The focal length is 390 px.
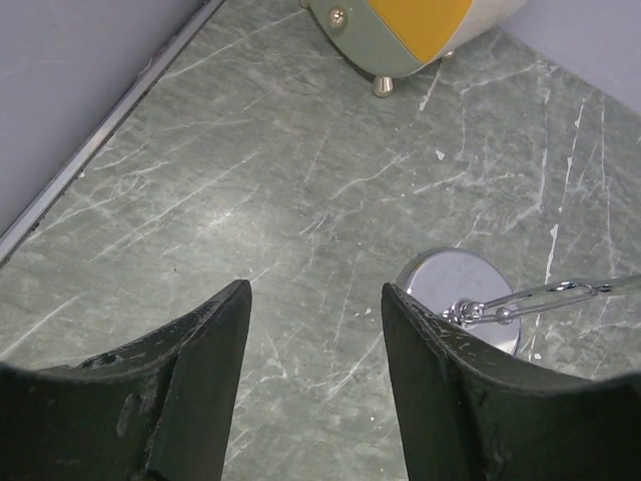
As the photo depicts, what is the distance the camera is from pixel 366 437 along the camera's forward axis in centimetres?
36.3

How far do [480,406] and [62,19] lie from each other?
0.398 meters

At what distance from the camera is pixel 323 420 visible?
0.358 m

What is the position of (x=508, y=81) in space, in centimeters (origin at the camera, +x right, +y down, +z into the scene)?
(27.2, -23.2, 55.9)

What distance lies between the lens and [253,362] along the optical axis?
1.177 ft

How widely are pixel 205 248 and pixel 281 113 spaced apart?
0.179 m

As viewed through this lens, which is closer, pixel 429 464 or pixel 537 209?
pixel 429 464

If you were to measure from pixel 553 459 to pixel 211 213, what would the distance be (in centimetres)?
37.3

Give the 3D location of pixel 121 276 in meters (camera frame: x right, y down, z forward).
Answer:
(-0.179, 0.030, 0.353)

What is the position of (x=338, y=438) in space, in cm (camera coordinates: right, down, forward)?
(1.7, 17.9, 35.7)

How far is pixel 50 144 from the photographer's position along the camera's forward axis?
1.202 feet

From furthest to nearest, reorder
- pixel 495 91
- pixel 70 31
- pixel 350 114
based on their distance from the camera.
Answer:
pixel 495 91 → pixel 350 114 → pixel 70 31

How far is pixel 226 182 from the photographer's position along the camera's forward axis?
40.4 centimetres

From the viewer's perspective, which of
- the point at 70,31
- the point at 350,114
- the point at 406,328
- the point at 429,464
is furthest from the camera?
the point at 350,114

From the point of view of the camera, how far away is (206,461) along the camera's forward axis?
0.100m

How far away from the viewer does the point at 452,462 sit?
7.9 cm

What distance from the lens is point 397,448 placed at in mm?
366

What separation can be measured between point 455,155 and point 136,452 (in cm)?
49.5

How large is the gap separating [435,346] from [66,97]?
40.9 cm

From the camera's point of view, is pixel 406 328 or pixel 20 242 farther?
pixel 20 242

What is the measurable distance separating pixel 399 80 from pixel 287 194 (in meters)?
0.228

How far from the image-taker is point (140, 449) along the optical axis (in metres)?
0.065

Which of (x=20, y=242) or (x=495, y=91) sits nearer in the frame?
(x=20, y=242)
